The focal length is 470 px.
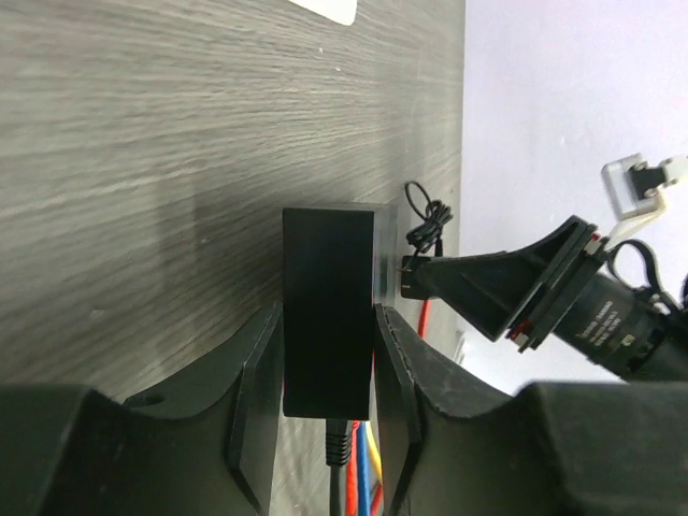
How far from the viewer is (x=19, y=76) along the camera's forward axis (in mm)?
96

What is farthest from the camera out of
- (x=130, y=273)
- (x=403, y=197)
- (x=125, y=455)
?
(x=403, y=197)

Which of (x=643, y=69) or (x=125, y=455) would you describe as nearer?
(x=125, y=455)

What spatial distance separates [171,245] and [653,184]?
0.30 m

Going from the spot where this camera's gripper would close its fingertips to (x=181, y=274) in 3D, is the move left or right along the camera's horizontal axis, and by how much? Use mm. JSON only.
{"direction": "left", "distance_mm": 45}

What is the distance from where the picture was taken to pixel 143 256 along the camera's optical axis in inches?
5.16

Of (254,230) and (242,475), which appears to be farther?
(254,230)

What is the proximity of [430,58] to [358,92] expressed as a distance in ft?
0.63

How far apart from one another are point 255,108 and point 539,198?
0.56 metres

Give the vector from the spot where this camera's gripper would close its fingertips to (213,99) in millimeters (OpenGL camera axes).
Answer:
(-37, 72, -5)

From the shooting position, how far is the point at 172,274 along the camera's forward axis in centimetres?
14.2

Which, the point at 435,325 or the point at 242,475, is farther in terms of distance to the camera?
the point at 435,325

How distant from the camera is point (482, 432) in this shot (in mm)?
45

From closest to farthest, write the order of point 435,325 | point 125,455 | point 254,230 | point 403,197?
point 125,455 → point 254,230 → point 403,197 → point 435,325

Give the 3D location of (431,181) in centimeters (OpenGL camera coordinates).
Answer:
(8.8, 7.8, -47.2)

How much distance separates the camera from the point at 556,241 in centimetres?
30.6

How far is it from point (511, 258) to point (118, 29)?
0.27 metres

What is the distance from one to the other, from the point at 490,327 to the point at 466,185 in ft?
1.26

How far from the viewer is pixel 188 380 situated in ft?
0.28

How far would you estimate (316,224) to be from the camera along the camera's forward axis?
0.14 metres

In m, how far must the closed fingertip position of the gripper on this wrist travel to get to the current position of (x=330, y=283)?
0.02

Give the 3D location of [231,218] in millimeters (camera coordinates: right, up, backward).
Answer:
(-41, 14, -168)

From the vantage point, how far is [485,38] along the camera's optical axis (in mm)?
607

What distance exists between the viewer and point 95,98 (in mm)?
113

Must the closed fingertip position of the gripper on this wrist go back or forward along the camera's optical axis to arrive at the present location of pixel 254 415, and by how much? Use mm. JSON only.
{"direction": "back", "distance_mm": 54}

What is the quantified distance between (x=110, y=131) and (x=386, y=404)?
0.10 meters

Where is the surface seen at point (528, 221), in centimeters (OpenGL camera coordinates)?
(26.0, 5.1, -66.1)
